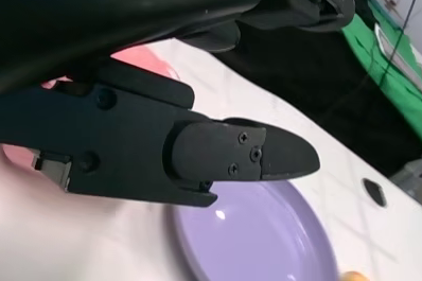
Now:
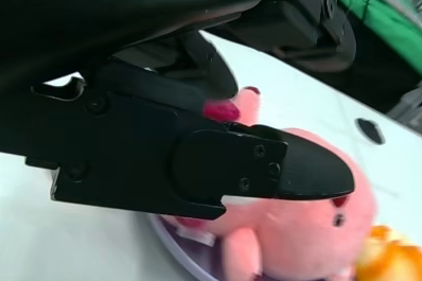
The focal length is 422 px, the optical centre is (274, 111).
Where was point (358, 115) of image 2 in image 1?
[365, 174]
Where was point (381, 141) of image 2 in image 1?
[383, 204]
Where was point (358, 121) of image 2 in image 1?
[364, 181]
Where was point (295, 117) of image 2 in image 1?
hidden
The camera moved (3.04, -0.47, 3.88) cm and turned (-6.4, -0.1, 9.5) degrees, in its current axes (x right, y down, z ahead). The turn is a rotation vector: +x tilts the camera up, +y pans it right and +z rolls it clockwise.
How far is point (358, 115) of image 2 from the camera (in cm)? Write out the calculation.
Match in image 1: (365, 174)
Lens distortion: small
Without the rotation = (365, 174) rotated by (6.4, 0.1, -9.5) degrees = (370, 111)
Parallax in x = 370 - 358 = 12 px
Pixels from centre = 370 - 274 = 96 px
Depth = (focal length * move right - pixels from centre * move ahead) / parallax = (422 * 3.04 - 96 * 3.88) / 12 = (1282.88 - 372.48) / 12 = 910.4 / 12 = 75.9 cm
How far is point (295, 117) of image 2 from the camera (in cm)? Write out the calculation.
Match in image 1: hidden, so can't triangulate
Depth ~ 60.3 cm
